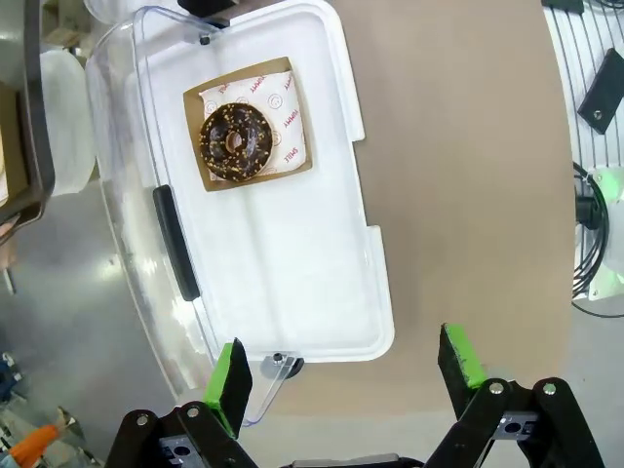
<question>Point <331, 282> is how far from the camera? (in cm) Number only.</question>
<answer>44.7</answer>
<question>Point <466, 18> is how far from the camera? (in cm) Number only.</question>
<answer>32.4</answer>
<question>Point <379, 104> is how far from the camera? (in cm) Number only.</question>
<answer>37.9</answer>
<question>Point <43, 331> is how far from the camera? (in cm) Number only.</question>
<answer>213.4</answer>
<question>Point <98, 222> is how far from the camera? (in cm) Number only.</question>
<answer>164.6</answer>
